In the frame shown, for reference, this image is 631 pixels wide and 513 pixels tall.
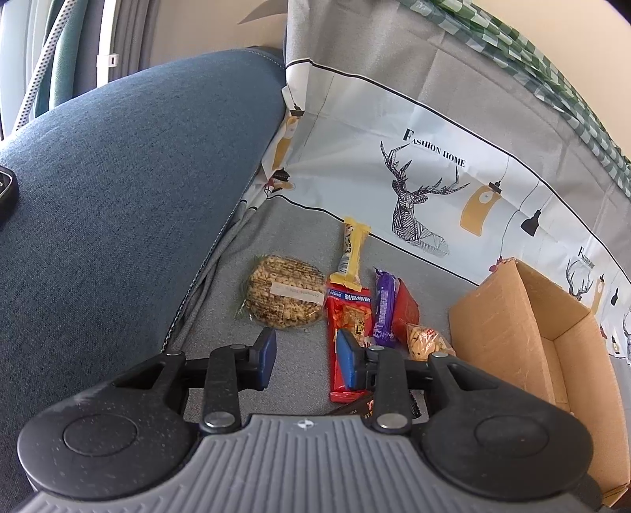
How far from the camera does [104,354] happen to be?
0.106 meters

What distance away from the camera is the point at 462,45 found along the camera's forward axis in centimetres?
36.9

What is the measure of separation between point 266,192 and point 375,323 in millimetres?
245

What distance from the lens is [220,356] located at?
0.092 metres

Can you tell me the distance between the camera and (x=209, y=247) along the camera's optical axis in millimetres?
263

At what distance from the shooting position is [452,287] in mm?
431

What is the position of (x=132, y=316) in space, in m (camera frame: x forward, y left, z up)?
(0.129, 0.089, -0.026)

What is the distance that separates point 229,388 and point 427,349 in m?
0.257

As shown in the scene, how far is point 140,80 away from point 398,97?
0.417m

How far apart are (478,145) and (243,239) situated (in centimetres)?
45.9

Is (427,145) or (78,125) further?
(427,145)

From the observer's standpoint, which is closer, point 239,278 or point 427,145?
point 239,278

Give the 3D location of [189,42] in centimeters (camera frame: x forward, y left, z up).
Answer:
(55.7, 31.0, 58.0)

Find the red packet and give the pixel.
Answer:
(347, 324)

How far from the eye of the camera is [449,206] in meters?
0.516

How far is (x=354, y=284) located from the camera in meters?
0.343

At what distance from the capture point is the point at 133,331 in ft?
0.427

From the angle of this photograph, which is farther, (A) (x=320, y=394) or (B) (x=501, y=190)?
(B) (x=501, y=190)
